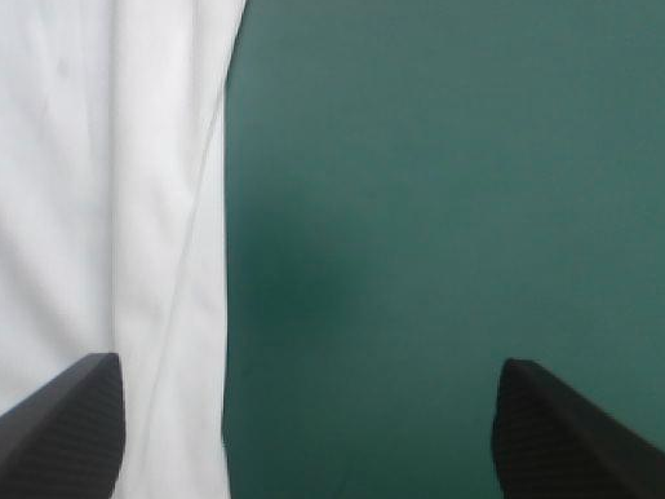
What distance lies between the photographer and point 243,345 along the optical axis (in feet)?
0.85

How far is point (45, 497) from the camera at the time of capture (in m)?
0.09

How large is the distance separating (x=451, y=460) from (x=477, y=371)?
3.9 centimetres

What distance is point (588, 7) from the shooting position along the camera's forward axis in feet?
0.86

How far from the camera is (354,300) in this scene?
26.3cm

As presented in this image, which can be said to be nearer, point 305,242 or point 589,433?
point 589,433

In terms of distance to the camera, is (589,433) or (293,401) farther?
(293,401)

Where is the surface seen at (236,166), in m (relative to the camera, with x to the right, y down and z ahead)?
(-0.038, -0.033, 0.252)

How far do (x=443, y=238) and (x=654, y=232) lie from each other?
8.9 cm

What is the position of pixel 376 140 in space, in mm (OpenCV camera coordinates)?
(18, -44, 257)

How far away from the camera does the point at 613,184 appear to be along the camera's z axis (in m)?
0.27

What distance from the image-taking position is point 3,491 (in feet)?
0.25

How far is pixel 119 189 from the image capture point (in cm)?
23.7

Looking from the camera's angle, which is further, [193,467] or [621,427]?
[193,467]

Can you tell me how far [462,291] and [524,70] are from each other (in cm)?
9.3

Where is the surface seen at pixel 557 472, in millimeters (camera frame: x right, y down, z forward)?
(34, 33, 99)

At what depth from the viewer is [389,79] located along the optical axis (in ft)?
0.84

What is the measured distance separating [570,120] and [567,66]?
2.2cm

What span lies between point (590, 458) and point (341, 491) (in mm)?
196

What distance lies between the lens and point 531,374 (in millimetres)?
113

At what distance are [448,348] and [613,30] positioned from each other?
0.15 meters
